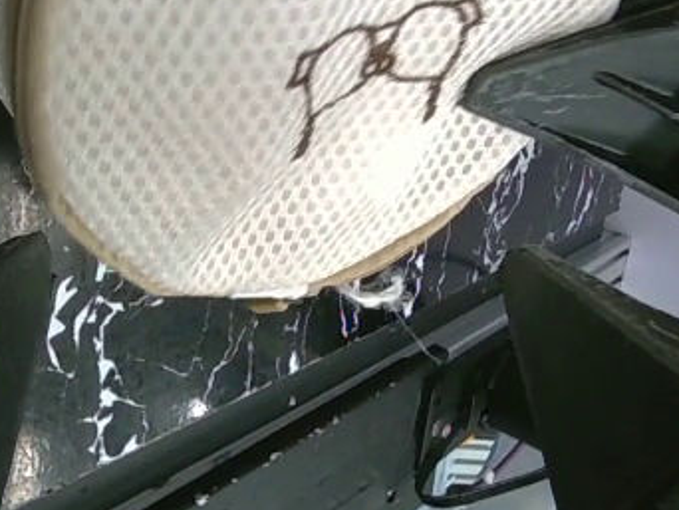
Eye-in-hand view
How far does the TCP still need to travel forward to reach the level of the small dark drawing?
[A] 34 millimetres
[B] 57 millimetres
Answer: B
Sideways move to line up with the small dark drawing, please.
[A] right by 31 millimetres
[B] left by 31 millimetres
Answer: A
